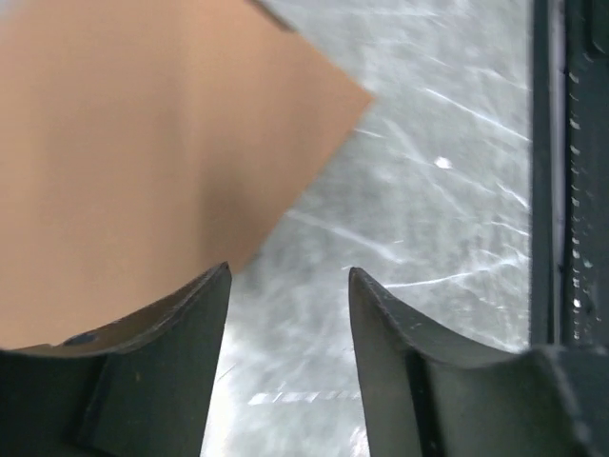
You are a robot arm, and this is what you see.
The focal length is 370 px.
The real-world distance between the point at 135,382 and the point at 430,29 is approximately 31.1 cm.
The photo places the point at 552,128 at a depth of 29.5 cm.
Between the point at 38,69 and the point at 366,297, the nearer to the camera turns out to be the point at 366,297.
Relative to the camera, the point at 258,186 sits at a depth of 20.2 cm.
